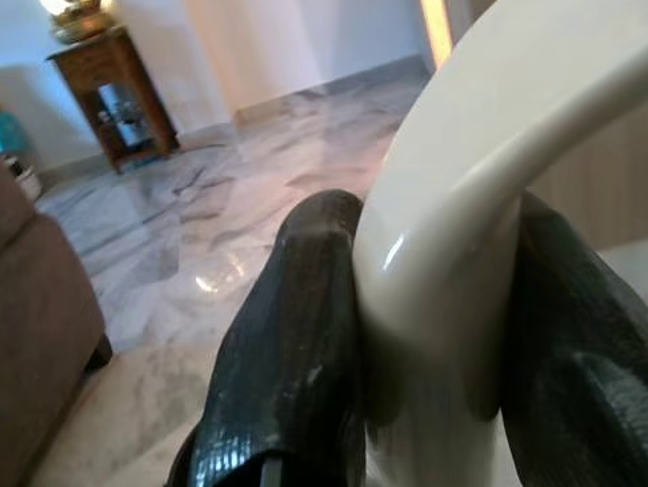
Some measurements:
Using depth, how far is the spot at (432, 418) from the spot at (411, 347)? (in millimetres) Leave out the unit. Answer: 13
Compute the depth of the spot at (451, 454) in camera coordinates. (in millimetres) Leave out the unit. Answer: 77
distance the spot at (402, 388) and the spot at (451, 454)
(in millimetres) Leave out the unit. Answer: 15
